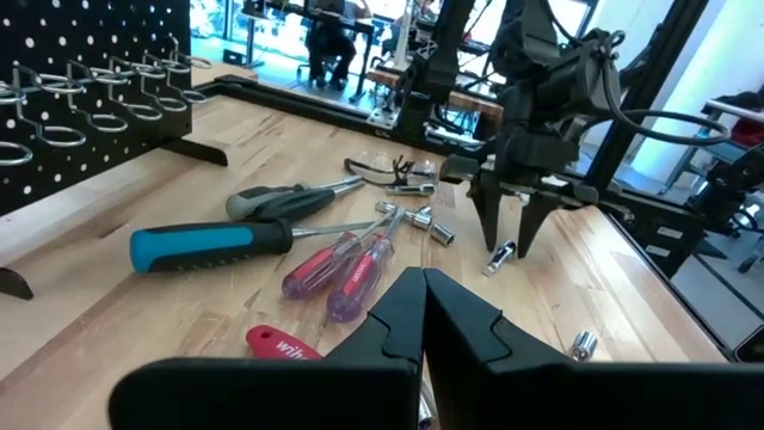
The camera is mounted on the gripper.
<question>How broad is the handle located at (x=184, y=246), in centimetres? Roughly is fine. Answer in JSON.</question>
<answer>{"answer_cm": 3}</answer>
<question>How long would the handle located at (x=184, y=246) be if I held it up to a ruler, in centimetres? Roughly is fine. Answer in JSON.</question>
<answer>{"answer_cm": 13}</answer>
